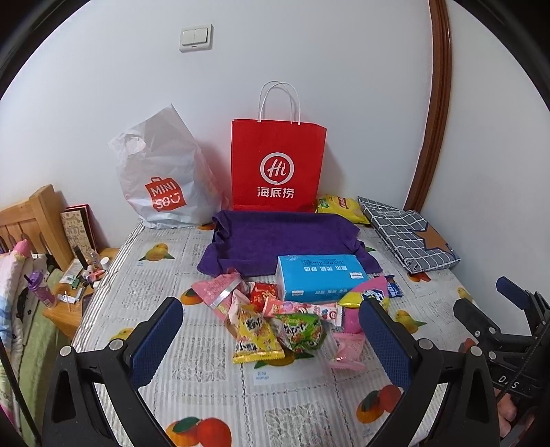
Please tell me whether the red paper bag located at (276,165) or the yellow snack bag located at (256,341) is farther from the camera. The red paper bag.
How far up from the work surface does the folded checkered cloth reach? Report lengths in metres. 0.053 m.
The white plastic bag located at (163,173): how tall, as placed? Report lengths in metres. 0.283 m.
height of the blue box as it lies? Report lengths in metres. 0.059 m.
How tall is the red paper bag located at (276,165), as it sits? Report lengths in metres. 0.258 m.
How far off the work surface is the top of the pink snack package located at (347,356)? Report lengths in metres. 0.030 m.
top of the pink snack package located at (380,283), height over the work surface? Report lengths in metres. 0.065 m.
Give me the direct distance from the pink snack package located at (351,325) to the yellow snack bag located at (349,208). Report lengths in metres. 0.416 m.
